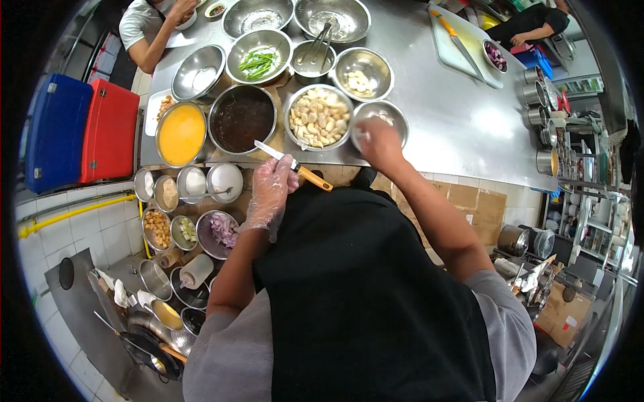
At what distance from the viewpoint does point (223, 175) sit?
56.3 centimetres

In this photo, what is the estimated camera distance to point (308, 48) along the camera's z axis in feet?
1.52

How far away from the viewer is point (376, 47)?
1.783 ft

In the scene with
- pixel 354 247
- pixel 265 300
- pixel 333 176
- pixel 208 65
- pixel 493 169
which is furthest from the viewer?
pixel 333 176

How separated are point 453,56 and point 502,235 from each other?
2.28m

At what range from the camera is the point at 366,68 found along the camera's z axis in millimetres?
512

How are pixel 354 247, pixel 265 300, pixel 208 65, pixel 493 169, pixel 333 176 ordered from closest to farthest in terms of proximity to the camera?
1. pixel 265 300
2. pixel 354 247
3. pixel 208 65
4. pixel 493 169
5. pixel 333 176

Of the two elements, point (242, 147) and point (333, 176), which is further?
point (333, 176)

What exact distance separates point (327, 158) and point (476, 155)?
0.60 m

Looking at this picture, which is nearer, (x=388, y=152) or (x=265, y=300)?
(x=265, y=300)

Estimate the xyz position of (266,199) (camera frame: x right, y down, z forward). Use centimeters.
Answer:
(-12.4, 0.1, 37.5)

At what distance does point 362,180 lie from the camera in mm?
1442

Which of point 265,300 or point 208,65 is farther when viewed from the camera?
point 208,65

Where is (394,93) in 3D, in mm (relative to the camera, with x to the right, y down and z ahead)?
(199, -338, 580)

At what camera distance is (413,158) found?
62.7cm

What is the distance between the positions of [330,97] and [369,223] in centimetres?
36.7

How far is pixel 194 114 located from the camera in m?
0.43

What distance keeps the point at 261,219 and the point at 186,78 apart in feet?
1.55

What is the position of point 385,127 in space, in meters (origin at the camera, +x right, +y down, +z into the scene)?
(0.112, -0.150, 0.406)

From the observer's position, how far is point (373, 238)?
0.32m

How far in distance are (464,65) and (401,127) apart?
45.0 cm

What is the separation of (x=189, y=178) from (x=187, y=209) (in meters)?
0.13

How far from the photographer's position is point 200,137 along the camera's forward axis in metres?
0.42
